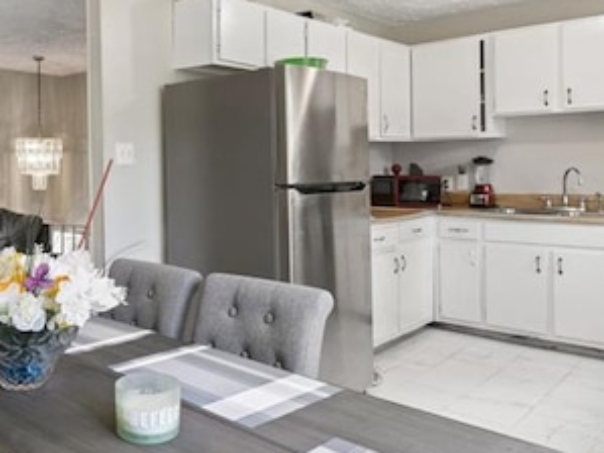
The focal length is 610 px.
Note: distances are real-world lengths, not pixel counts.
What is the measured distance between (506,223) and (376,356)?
1240 millimetres

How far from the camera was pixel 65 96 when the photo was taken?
717 cm

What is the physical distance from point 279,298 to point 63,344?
643 millimetres

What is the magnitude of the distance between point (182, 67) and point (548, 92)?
2.55 metres

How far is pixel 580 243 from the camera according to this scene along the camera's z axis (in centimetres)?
418

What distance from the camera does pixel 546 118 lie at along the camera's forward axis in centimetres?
480

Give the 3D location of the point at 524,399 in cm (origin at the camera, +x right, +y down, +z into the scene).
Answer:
(109, 87, 351)

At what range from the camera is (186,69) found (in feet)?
10.8

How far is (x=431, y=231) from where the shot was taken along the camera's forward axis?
15.2 feet

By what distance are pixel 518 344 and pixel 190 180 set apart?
102 inches

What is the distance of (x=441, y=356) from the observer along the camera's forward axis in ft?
13.6

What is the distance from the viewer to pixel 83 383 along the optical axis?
1349 mm

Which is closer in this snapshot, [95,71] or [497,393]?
[95,71]

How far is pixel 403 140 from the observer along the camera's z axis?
5.02m

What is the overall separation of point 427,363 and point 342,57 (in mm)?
1999

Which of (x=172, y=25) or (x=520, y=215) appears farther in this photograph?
(x=520, y=215)

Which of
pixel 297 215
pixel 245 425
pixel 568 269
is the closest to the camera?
pixel 245 425

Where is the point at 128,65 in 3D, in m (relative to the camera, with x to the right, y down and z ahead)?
(-0.90, -0.83, 3.01)

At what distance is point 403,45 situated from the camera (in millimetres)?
4936

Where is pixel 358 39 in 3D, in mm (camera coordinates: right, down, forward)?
(362, -1292, 4300)

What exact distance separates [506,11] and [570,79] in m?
0.82

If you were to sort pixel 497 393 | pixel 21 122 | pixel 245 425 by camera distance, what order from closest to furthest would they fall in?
pixel 245 425 < pixel 497 393 < pixel 21 122

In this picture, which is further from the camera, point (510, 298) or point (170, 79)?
point (510, 298)
